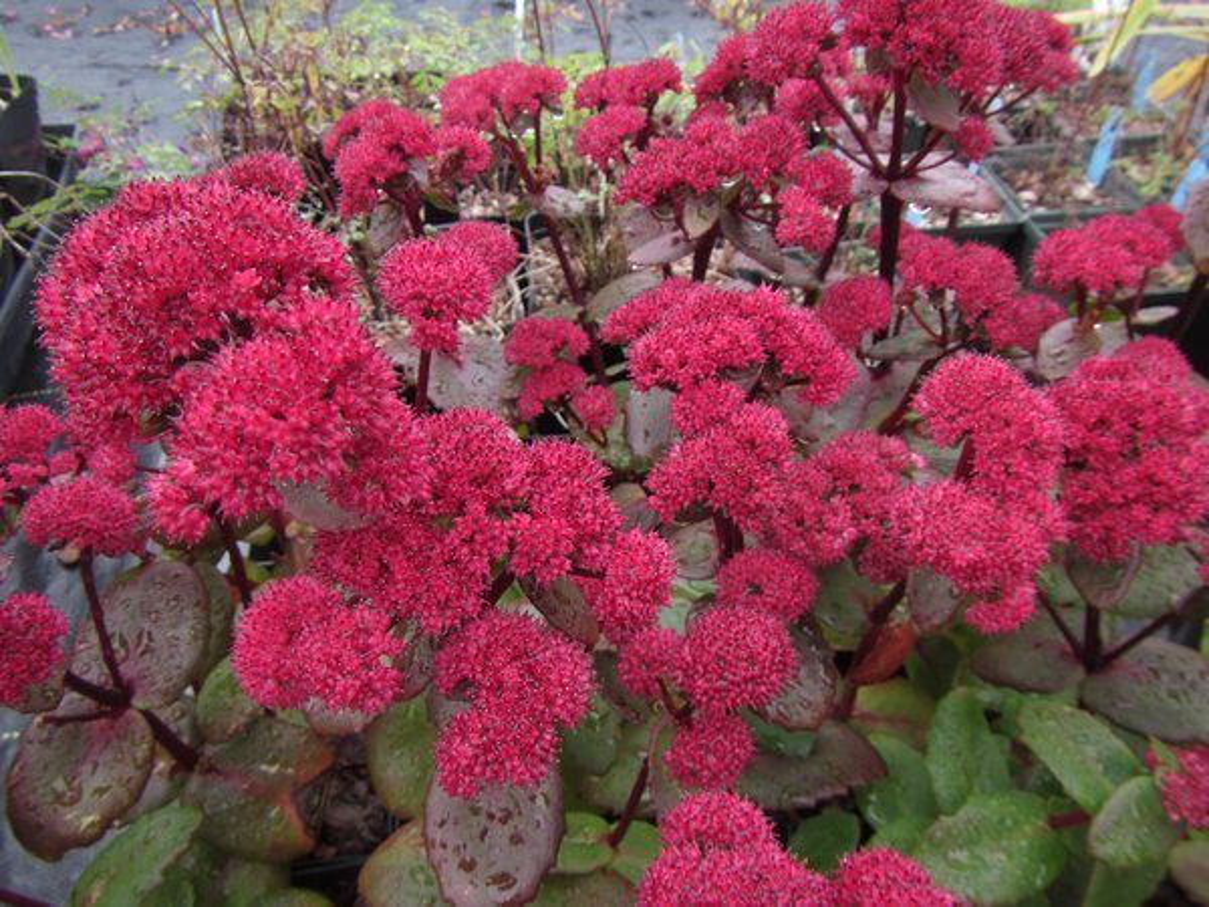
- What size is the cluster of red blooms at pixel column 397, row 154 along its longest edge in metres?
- 0.064 m
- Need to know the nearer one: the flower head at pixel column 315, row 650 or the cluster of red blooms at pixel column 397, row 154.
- the flower head
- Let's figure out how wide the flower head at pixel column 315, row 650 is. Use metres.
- 0.047 m
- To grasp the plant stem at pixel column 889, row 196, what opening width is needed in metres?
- 0.009 m
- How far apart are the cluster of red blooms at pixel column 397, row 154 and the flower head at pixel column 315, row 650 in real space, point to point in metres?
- 0.223 m
